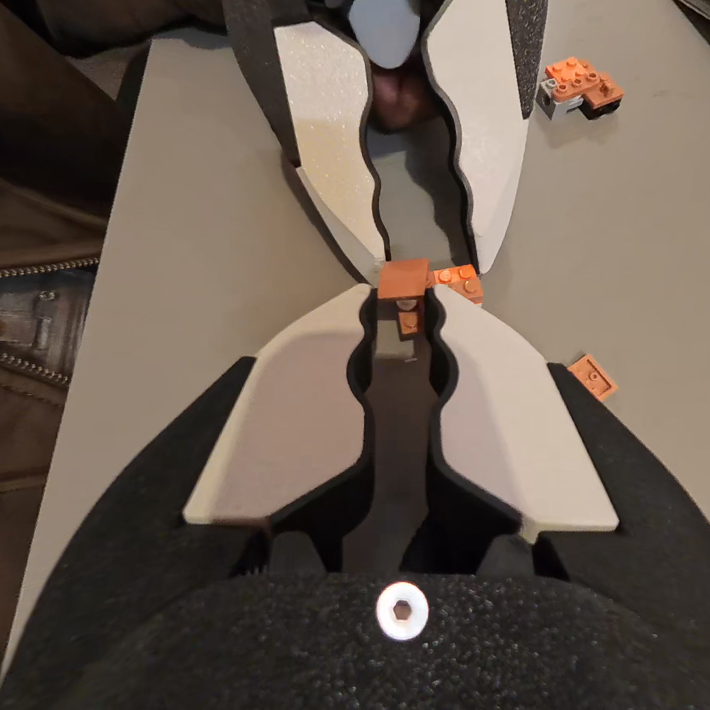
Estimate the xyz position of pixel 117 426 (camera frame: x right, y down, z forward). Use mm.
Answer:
(-92, 27, 182)

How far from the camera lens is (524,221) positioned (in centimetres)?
17.6

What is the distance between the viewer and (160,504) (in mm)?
71

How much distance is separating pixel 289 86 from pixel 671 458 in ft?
0.593

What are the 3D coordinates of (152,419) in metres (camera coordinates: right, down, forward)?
(-0.078, 0.024, 0.180)

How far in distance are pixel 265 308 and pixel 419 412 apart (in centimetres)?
8.0

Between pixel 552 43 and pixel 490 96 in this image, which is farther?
pixel 552 43

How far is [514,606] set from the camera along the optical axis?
5.2 cm

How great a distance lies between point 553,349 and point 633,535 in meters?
0.109

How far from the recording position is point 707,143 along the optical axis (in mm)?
171

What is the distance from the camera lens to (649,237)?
0.538 ft

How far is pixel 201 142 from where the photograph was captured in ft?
0.725

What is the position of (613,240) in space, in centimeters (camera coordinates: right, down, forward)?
(11.2, -5.0, 16.7)

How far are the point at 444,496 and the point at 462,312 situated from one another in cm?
5.2

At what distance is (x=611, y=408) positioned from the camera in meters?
0.149

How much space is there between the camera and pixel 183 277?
198mm

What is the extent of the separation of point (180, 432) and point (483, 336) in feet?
0.225

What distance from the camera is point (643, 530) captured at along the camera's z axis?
2.41 inches

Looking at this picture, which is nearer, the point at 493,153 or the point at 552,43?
the point at 493,153

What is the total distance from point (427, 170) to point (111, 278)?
15.5 centimetres
